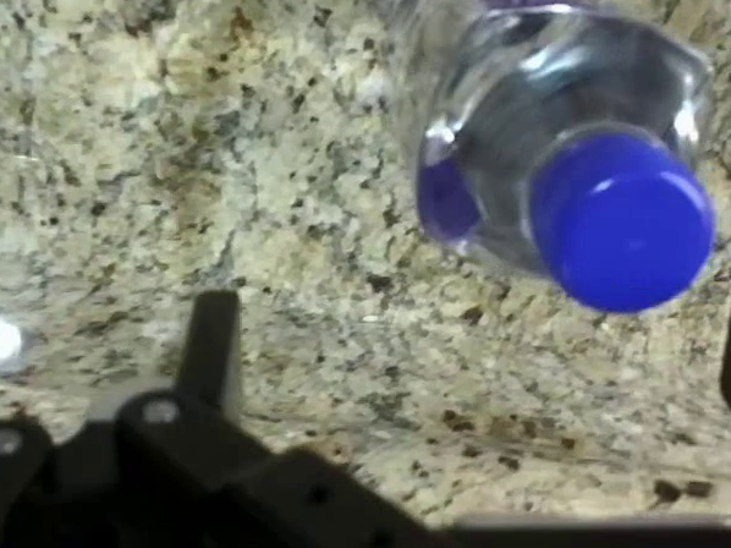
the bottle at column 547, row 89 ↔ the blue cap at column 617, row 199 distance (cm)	3.8
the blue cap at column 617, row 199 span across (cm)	2.9
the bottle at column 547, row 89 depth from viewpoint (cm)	18.5
